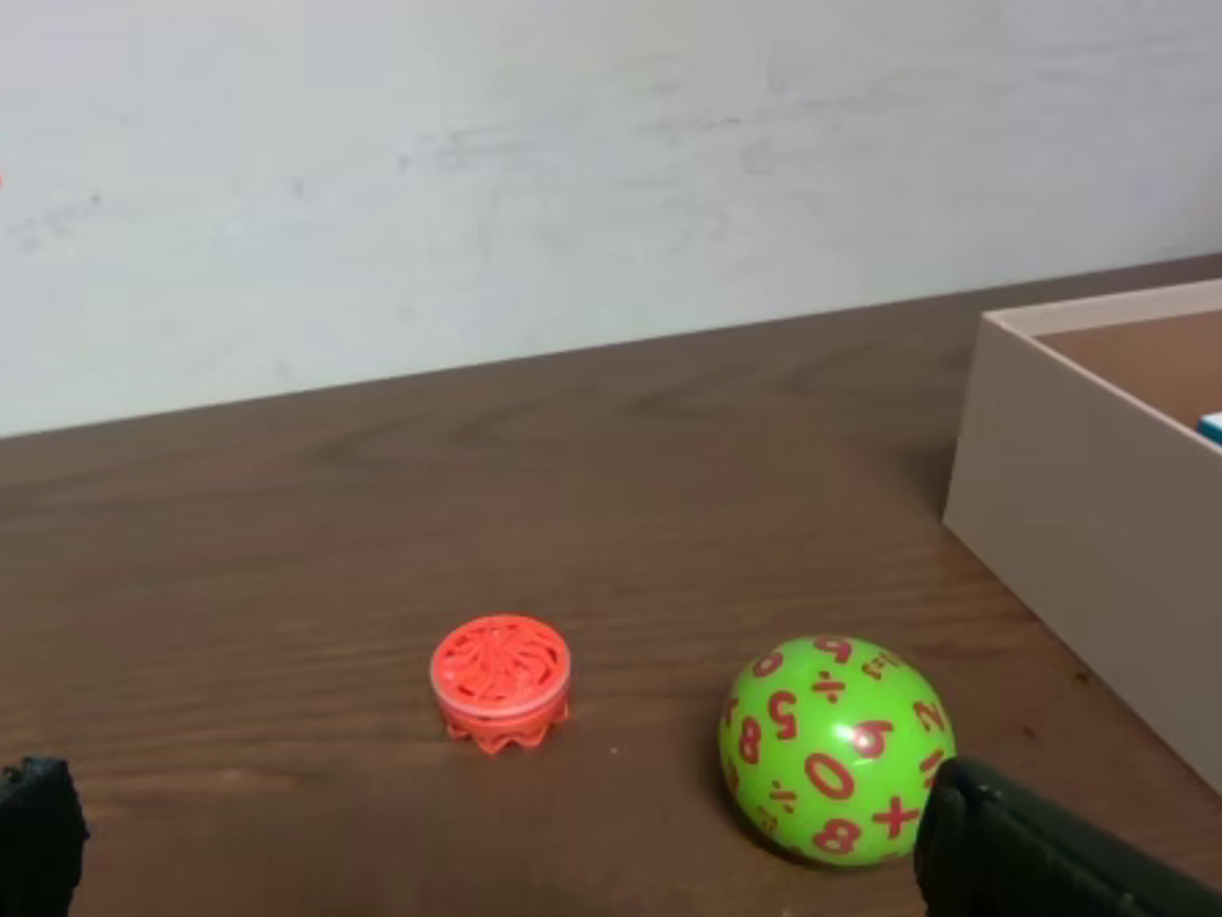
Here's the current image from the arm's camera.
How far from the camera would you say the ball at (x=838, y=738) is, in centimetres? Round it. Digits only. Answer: 23
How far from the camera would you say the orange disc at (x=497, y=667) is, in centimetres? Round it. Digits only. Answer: 32
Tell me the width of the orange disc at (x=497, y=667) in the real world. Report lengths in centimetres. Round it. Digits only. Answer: 5
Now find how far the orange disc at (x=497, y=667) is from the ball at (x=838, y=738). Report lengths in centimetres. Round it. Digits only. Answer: 12
